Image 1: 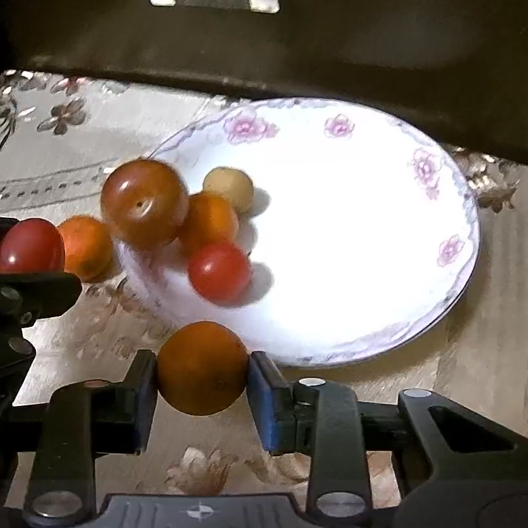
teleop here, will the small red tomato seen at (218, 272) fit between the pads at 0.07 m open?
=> yes
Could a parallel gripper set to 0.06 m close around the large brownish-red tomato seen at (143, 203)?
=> yes
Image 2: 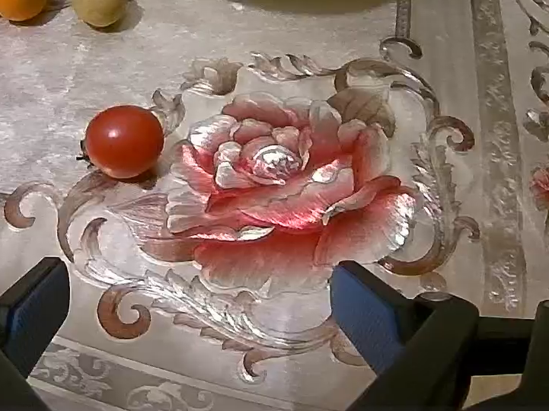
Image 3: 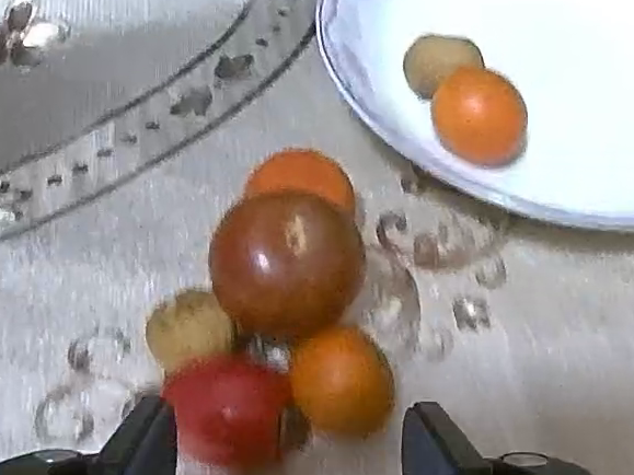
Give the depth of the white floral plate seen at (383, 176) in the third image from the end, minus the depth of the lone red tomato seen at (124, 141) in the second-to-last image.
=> 0.058 m
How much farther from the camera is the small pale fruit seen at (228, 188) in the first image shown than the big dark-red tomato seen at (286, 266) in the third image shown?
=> 0.047 m
